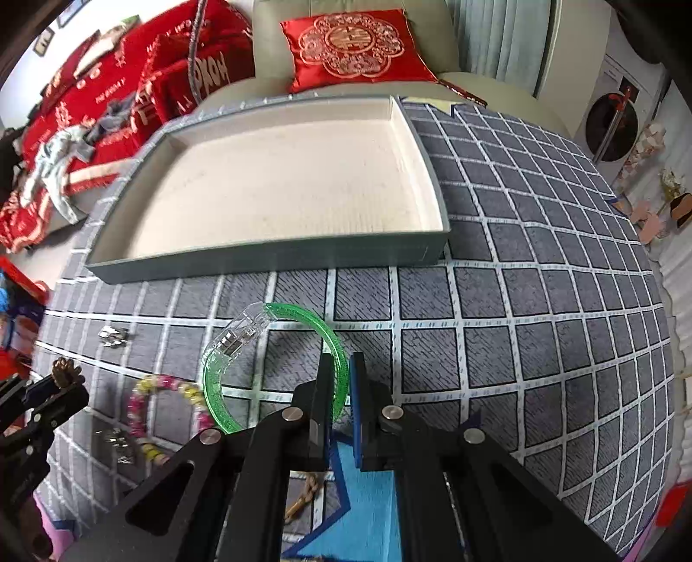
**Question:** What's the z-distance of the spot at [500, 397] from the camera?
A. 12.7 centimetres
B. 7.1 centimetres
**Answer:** A.

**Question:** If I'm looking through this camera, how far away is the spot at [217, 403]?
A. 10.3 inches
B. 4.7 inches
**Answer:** B.

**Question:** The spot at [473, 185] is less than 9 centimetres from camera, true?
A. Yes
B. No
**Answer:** B.

